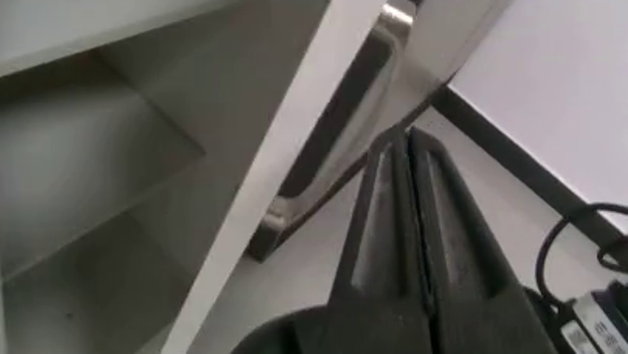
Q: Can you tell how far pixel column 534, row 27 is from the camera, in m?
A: About 1.173m
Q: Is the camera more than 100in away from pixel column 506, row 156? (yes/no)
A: No
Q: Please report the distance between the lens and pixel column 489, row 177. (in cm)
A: About 134.2cm
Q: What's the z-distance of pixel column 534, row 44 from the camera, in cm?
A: About 119.1cm
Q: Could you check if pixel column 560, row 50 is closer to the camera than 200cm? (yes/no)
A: Yes
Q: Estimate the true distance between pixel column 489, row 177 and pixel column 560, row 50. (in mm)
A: About 375mm
